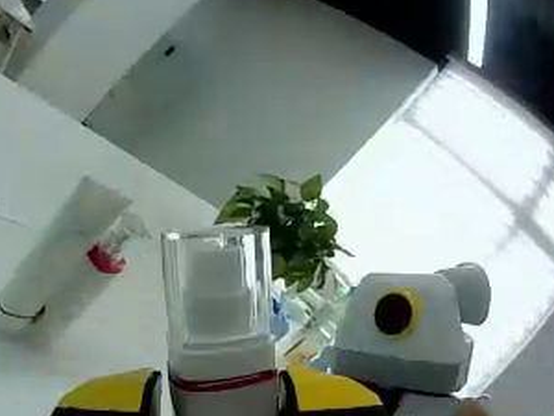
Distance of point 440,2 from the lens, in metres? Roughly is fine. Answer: 2.40 m from the camera.
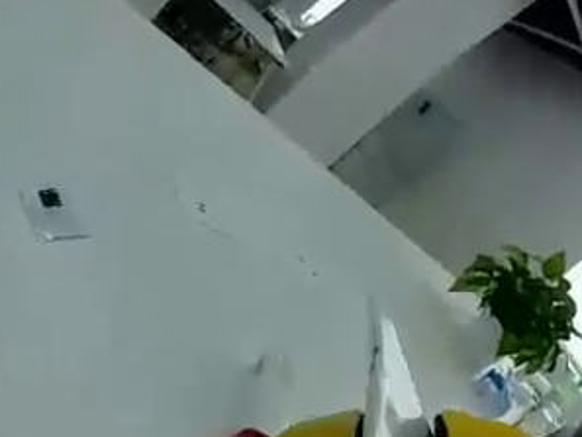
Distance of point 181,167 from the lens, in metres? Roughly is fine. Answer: 0.59 m from the camera.
